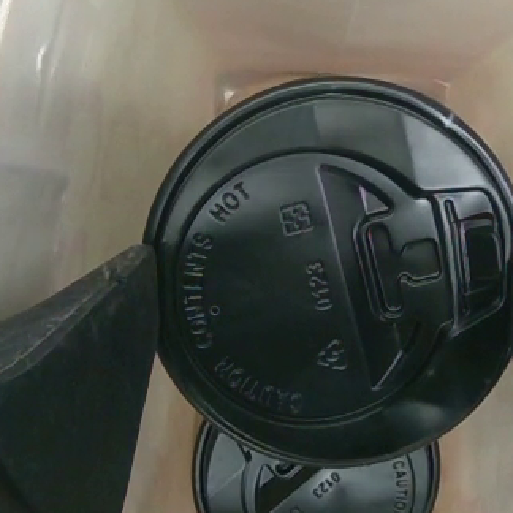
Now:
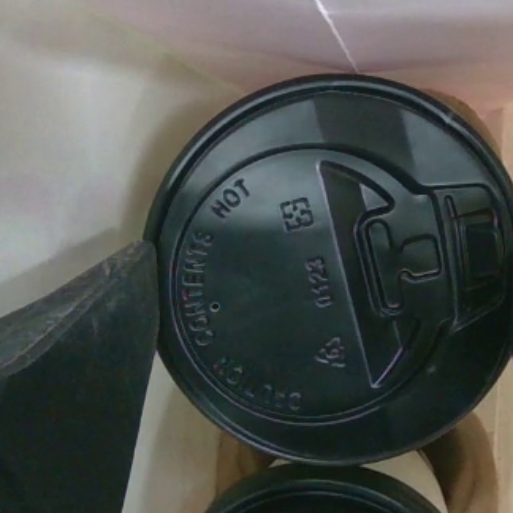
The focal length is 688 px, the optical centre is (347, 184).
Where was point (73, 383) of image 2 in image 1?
on the gripper
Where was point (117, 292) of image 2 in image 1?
on the gripper
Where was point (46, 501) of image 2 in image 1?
on the gripper
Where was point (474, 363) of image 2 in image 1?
moved
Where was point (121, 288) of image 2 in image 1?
on the gripper
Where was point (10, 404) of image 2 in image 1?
on the gripper
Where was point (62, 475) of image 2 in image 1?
on the gripper
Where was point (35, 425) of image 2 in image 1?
on the gripper
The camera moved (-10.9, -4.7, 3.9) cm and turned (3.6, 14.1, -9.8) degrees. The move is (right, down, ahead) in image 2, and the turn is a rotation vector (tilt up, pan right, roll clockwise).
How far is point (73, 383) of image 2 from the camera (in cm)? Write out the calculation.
In image 1: it moves with the camera, so can't triangulate
Depth ~ 10.0 cm
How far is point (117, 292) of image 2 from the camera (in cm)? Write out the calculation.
In image 1: it moves with the camera, so can't triangulate
Depth ~ 11.9 cm
